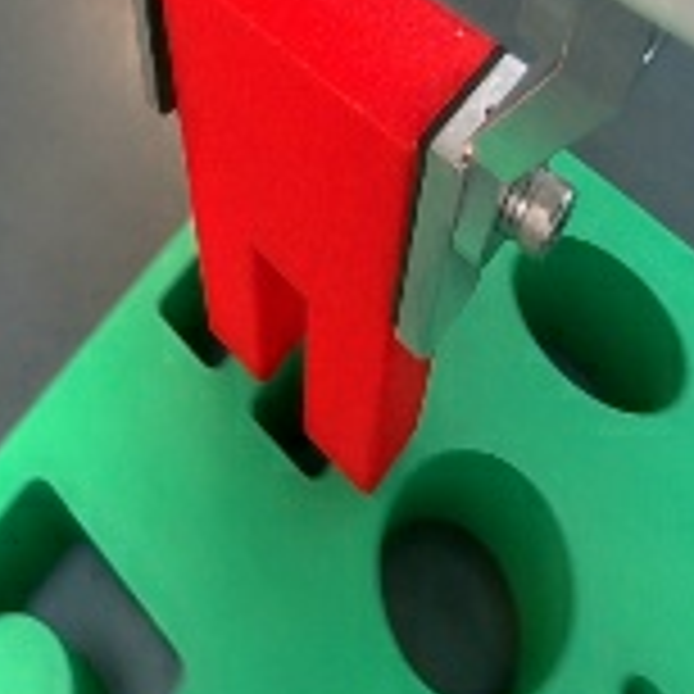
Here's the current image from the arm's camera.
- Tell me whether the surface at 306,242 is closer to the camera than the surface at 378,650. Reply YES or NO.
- YES
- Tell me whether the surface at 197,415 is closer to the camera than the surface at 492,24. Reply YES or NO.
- YES
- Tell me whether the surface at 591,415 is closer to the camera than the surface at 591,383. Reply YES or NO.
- YES
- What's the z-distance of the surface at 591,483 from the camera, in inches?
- 8.3 inches
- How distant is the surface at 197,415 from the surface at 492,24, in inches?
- 8.5 inches
